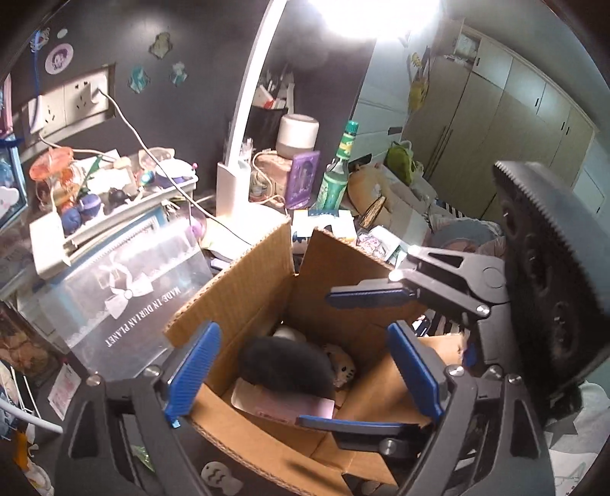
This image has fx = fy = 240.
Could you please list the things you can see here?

I can see a cardboard box with a dark fuzzy item and a pink item in it, a green bottle, a white lamp, a wall socket, a clear plastic box, pale cupboards and black gripper parts with blue pads.

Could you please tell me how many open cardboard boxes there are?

There is one open cardboard box.

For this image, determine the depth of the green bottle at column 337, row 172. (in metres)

0.43 m

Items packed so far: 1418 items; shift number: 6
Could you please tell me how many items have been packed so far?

So far, 1418 items have been packed.

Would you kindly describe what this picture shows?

A robotic gripper with blue-padded fingers is held over an open cardboard box with a few items inside, on a cluttered desk in a room with pale cupboards.

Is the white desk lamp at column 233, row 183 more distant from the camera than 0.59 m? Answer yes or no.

no

